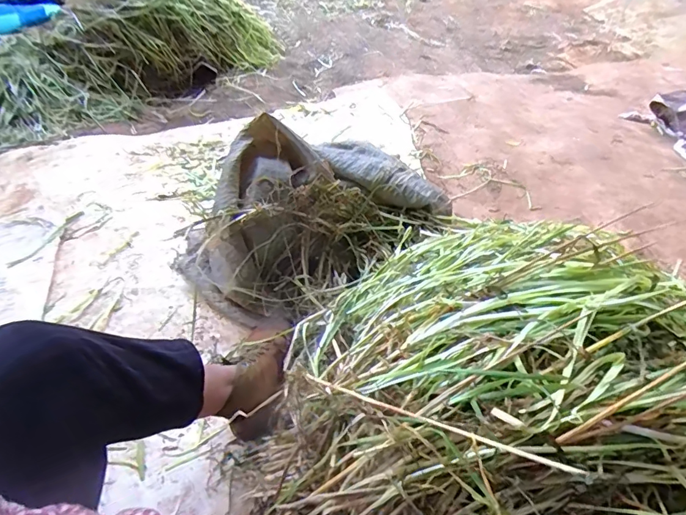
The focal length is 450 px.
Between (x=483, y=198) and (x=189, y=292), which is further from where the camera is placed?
(x=483, y=198)

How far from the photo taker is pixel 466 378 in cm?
47.1

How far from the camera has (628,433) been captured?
0.45 metres

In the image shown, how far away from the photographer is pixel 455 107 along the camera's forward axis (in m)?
1.59

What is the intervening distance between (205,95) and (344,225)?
114.8 cm

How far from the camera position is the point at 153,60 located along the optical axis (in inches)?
73.02

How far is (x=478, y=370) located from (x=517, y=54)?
6.571 ft

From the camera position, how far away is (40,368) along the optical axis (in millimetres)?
448

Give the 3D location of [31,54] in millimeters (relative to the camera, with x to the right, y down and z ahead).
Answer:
(-1331, -866, 1925)

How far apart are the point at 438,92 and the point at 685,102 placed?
0.78m

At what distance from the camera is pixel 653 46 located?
6.765 feet

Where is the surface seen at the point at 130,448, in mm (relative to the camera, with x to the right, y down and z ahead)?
(-348, 313, 739)

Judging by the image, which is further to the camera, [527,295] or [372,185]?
[372,185]

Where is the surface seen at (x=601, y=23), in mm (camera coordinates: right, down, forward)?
(1324, -1199, 2310)

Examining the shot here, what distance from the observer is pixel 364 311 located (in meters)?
0.72

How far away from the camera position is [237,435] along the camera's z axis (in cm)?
73.7

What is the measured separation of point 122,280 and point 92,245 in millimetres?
181

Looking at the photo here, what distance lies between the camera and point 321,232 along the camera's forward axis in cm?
95.7

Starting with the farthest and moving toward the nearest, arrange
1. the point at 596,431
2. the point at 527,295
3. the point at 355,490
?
1. the point at 527,295
2. the point at 355,490
3. the point at 596,431

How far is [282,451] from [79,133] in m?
1.44

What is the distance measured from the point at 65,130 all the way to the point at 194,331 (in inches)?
44.40

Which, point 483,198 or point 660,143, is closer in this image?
point 483,198

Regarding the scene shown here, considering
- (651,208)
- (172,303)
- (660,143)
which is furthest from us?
(660,143)
